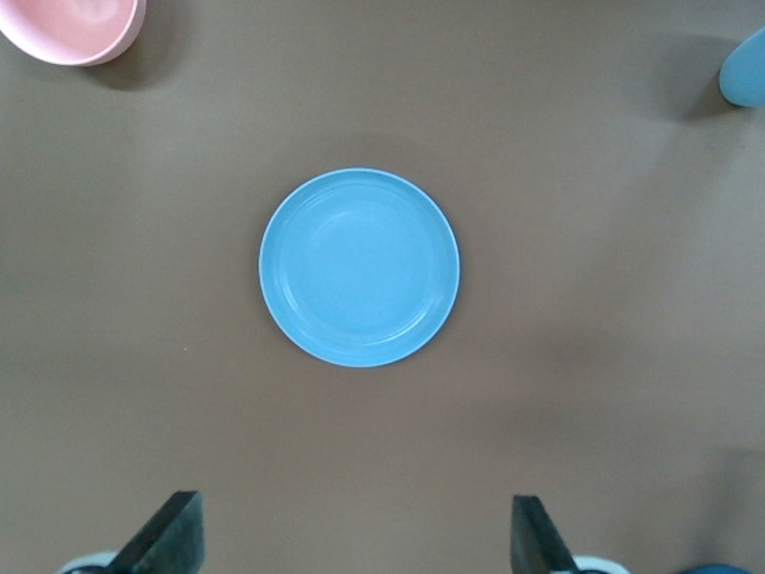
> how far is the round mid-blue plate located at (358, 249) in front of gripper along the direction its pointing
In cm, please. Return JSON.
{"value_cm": 38.6}
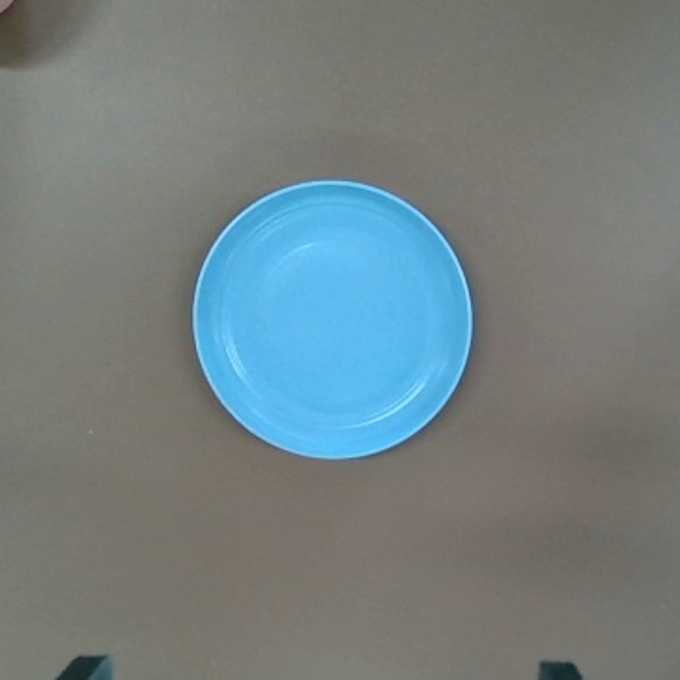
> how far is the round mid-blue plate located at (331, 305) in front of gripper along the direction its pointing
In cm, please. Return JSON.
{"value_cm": 38.2}
